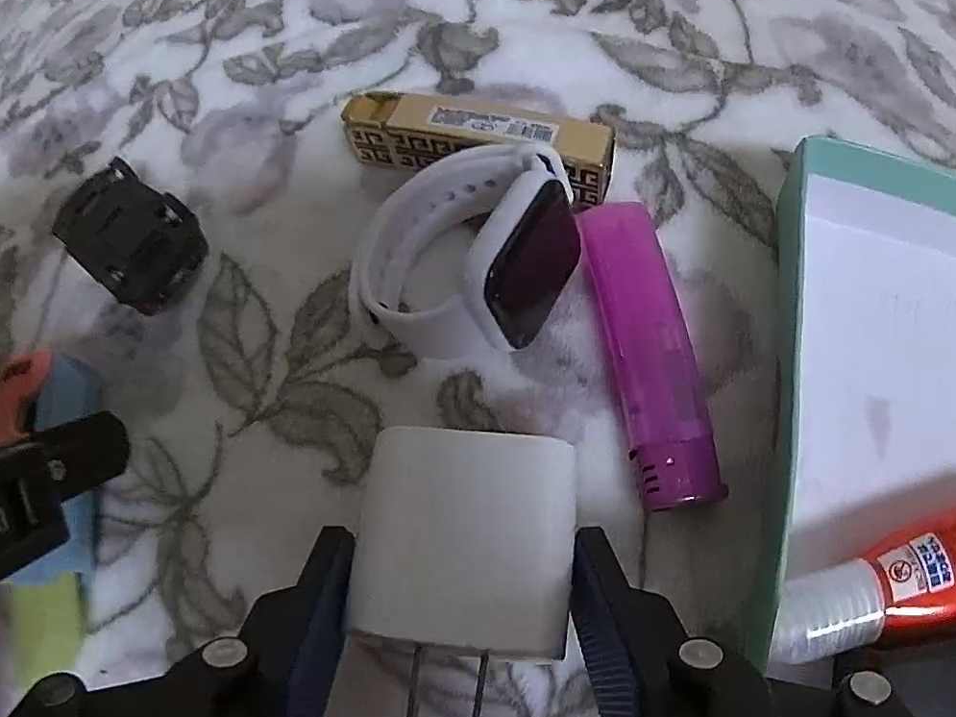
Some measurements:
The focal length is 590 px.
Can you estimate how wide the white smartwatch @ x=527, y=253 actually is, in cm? Roughly 5.8cm.
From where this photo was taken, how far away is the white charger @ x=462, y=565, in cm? The white charger @ x=462, y=565 sits about 10.2cm away.
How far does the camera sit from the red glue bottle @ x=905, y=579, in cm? About 9.2cm from the camera.
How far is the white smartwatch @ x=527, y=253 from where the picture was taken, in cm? 13.1cm or so.
